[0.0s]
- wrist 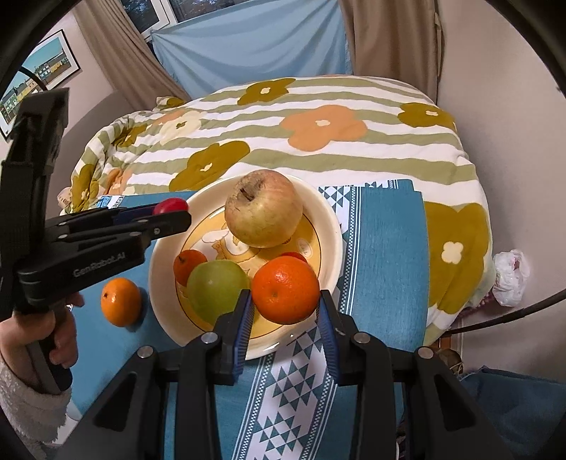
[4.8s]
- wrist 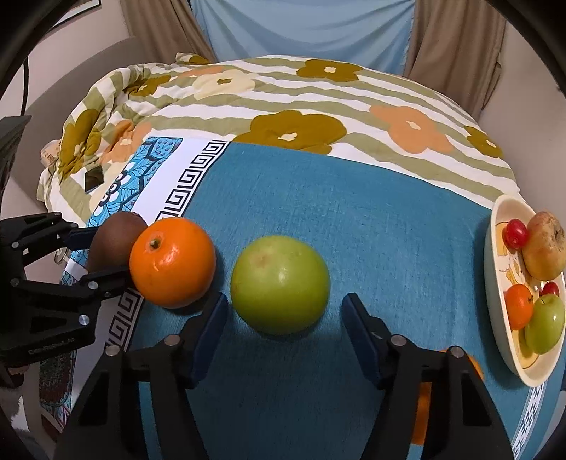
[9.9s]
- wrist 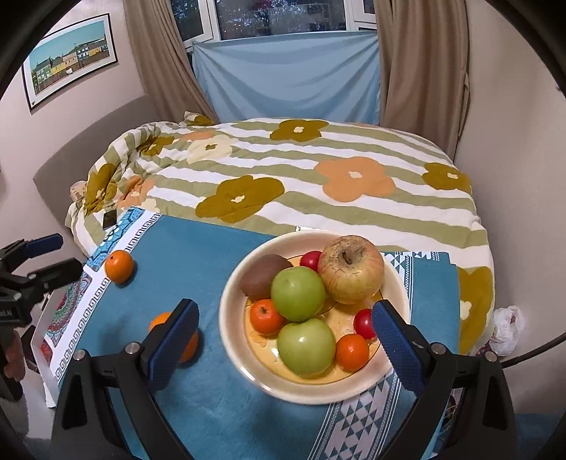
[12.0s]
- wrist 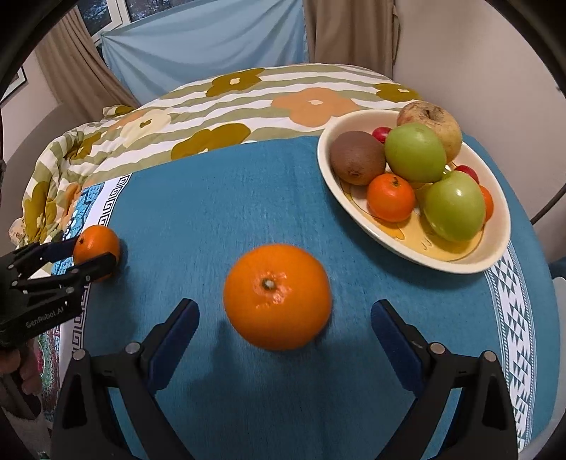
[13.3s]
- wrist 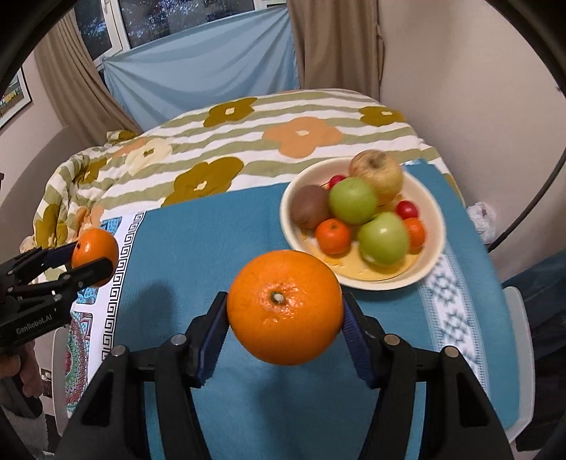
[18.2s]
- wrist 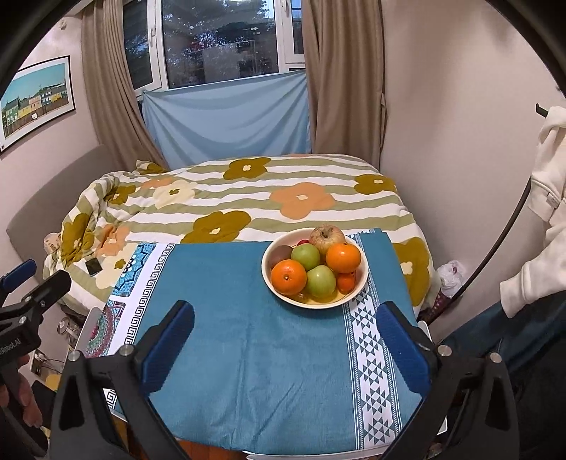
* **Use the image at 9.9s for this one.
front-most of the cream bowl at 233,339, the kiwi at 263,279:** cream bowl
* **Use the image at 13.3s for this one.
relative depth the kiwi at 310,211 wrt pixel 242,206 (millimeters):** -71
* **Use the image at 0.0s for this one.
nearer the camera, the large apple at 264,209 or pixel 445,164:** large apple at 264,209
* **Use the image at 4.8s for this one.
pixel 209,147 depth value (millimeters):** 208
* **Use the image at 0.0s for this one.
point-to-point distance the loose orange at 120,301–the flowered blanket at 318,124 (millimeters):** 699
